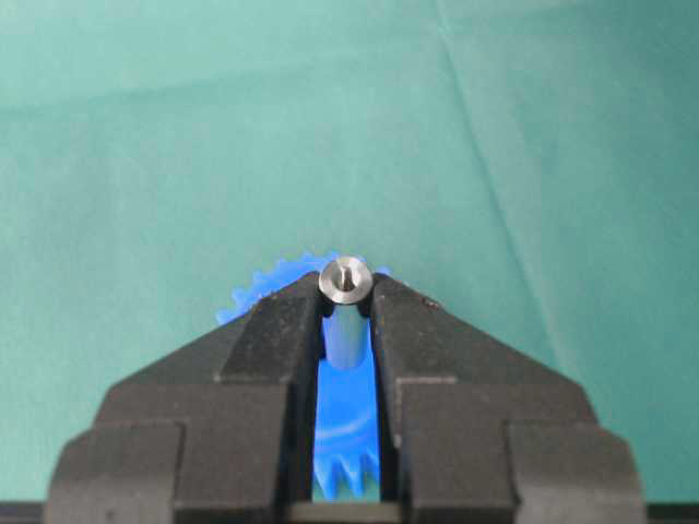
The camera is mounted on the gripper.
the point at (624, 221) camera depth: 29.0 cm
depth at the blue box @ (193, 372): Not found
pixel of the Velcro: Can't see any Velcro
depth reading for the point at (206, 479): 7.9 cm
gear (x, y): (348, 420)
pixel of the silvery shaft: (346, 277)
